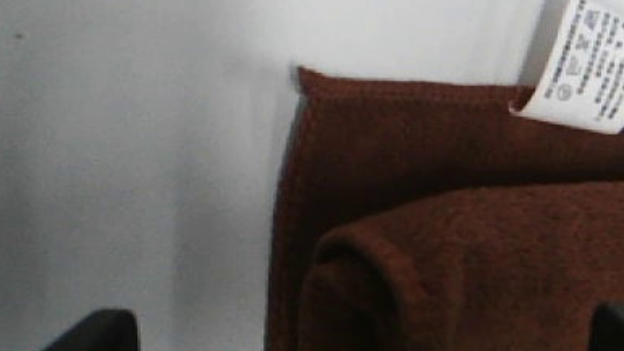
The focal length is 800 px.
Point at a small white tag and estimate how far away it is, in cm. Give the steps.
Location: (586, 62)
Endpoints: (564, 125), (621, 12)
Span in the image = √((621 − 564)² + (125 − 12)²) = 127 px
True span ≈ 2.9 cm
Distance from the camera = focal length × true span ÷ span in the image = 800 × 2.9 ÷ 127 = 18.3 cm
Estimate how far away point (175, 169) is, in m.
0.152
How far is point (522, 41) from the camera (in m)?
0.187
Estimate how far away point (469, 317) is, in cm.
14.0
